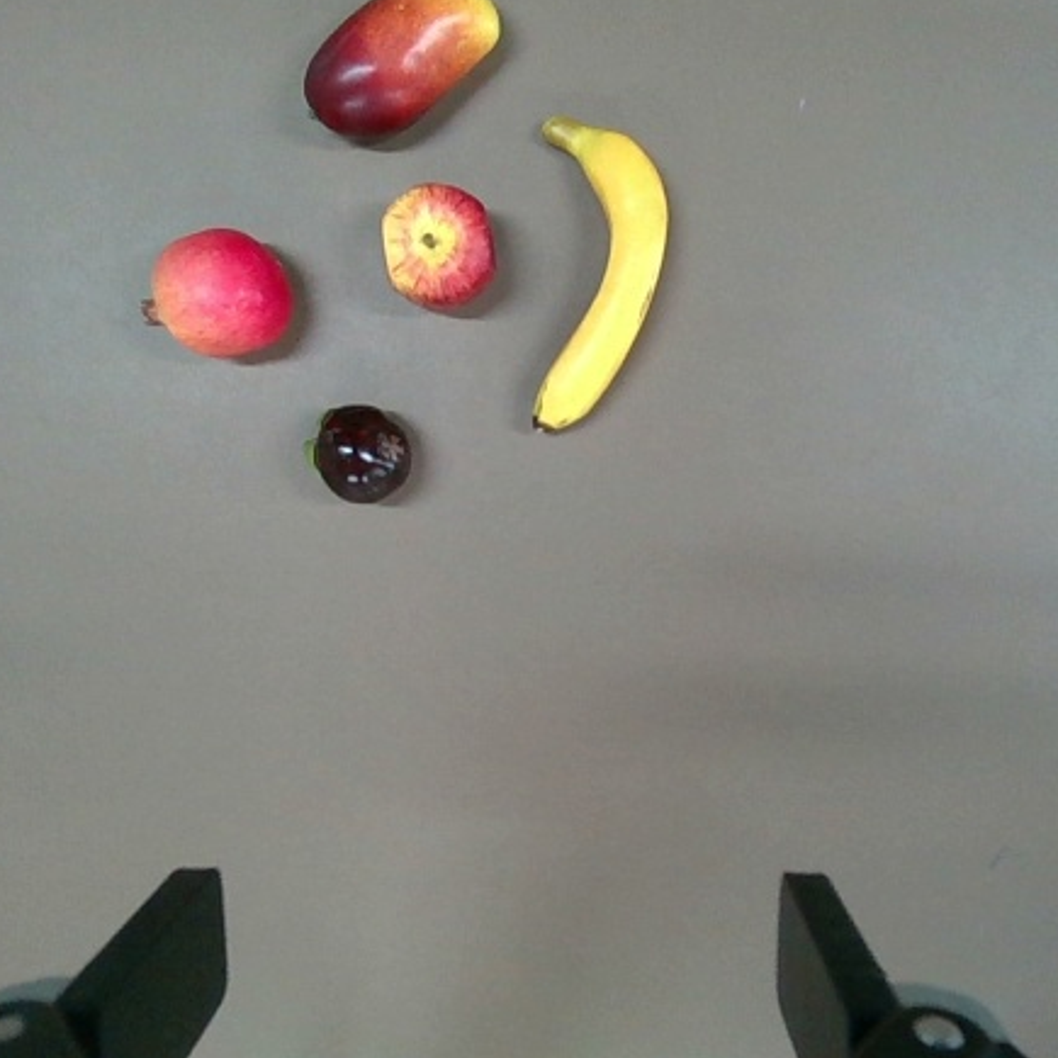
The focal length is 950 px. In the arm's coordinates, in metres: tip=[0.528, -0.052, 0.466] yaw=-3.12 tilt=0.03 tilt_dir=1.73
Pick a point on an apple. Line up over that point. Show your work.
Apple: at (441, 261)
Spot straight below the gripper: (542, 576)
Error right in the picture ≈ -0.052 m
Error up in the picture ≈ 0.193 m
Picture right, in the arm's axes = (cos(yaw), sin(yaw)) = (cos(-3.12), sin(-3.12)) = (-1.000, -0.022)
Picture up, in the arm's axes = (-sin(yaw), cos(yaw)) = (0.022, -1.000)
Move = error right · picture right + error up · picture up = -0.052 · (-1.000, -0.022) + 0.193 · (0.022, -1.000) = (0.056, -0.192) m
New position = tip + move = (0.528, -0.052) + (0.056, -0.192) = (0.584, -0.244) m
Length of the move = √(0.056² + (-0.192)²) = 0.200 m
Lined up to begin with (within 0.02 m)? 0.200 ≥ 0.02, so no
